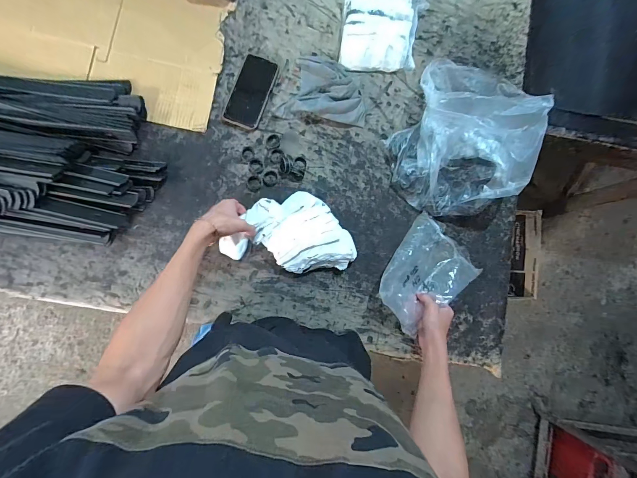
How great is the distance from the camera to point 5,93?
59.3cm

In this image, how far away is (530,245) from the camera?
3.645ft

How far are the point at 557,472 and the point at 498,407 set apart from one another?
0.475 meters

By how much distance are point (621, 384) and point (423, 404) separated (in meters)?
2.059

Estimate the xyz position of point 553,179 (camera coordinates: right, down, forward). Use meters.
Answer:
(0.968, -0.246, 1.234)

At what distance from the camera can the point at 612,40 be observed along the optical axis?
0.707 metres

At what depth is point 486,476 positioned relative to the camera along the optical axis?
144.9 centimetres

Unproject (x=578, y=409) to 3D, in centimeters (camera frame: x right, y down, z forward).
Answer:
(132.6, 87.1, 153.0)

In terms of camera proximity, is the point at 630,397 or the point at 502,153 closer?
the point at 502,153

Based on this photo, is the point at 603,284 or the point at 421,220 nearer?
the point at 421,220

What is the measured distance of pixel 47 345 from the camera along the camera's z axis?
4.247 ft

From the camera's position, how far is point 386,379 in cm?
144.5

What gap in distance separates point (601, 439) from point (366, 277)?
5.597 feet

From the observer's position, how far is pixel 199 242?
1.531ft

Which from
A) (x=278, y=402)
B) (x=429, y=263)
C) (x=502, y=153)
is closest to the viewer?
(x=278, y=402)

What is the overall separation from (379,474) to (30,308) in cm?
170.7

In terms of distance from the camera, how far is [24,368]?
126.8cm

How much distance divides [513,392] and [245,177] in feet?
5.467

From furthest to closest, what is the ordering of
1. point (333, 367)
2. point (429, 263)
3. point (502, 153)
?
point (429, 263), point (502, 153), point (333, 367)

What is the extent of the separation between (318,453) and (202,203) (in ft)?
1.777

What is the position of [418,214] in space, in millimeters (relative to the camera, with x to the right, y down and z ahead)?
(224, -56, 672)

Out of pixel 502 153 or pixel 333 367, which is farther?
pixel 502 153

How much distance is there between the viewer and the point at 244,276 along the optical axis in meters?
0.640
